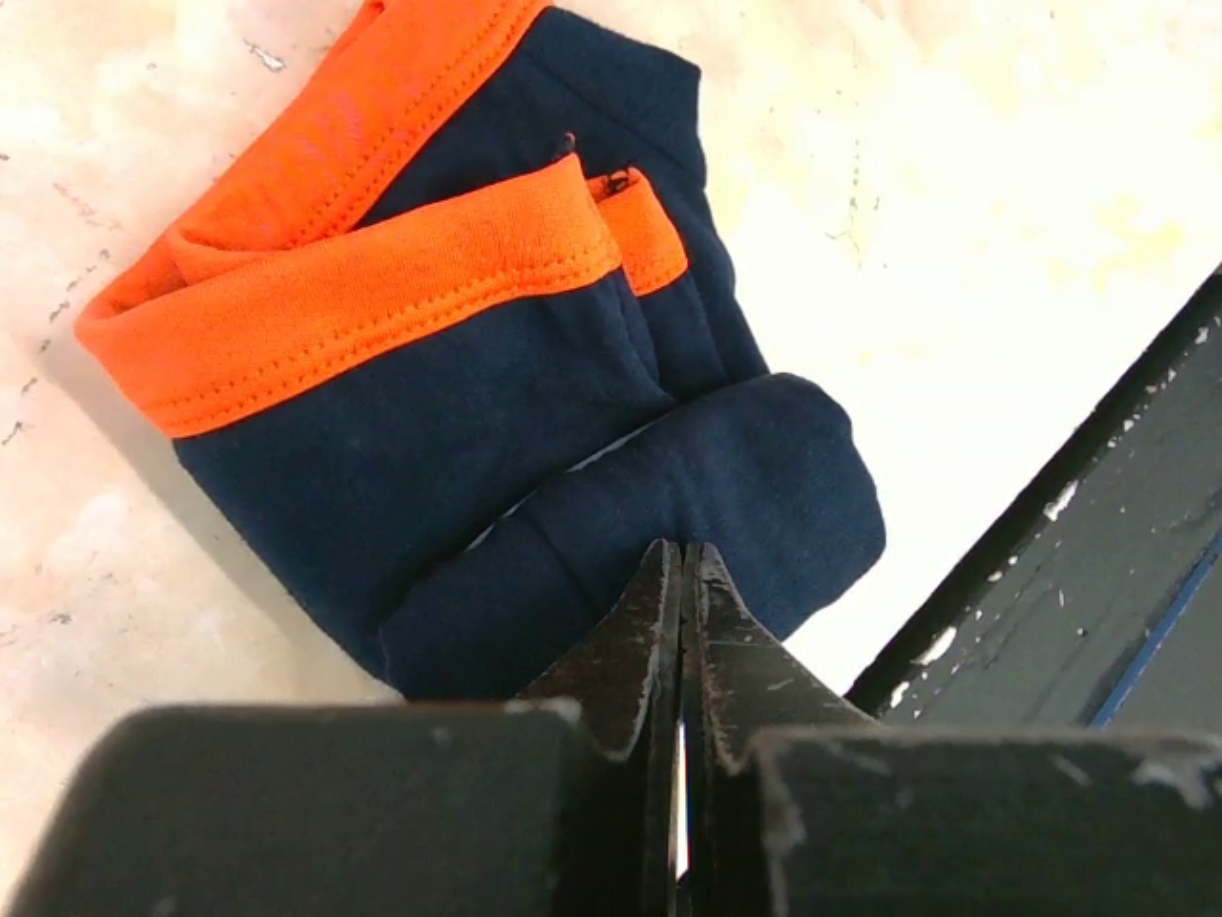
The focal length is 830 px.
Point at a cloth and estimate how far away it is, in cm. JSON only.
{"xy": [422, 335], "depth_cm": 12.5}
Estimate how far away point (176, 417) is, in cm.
11.5
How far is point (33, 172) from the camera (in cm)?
12.4
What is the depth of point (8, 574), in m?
0.122
